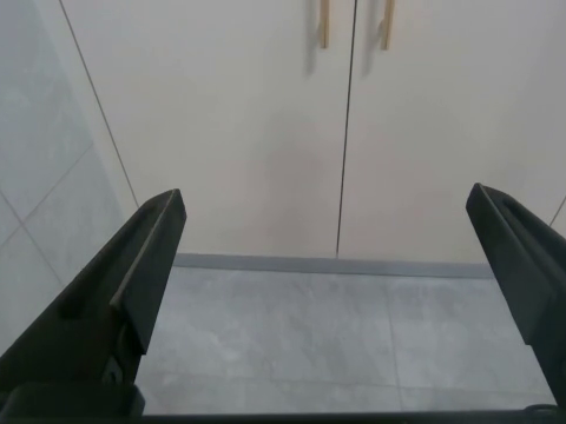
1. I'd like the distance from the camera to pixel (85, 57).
23.3 inches.
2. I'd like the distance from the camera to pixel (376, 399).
30.1 inches.
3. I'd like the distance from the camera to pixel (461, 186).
27.9 inches.
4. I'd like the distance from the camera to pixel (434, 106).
23.8 inches.
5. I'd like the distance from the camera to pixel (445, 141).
25.5 inches.
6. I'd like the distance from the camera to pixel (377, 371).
31.7 inches.
